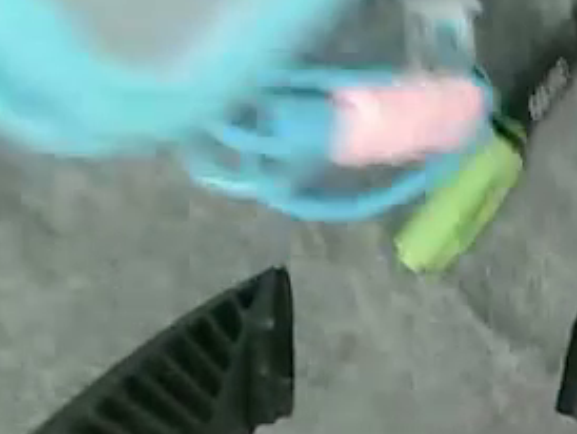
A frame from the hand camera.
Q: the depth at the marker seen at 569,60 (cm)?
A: 24.5 centimetres
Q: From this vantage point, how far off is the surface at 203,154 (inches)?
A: 9.8 inches
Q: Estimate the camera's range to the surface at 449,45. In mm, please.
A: 245 millimetres
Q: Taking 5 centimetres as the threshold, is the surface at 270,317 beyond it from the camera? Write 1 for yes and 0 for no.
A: 1
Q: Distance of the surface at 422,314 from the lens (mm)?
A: 258 millimetres
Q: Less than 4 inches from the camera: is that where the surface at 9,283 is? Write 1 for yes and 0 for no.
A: 0
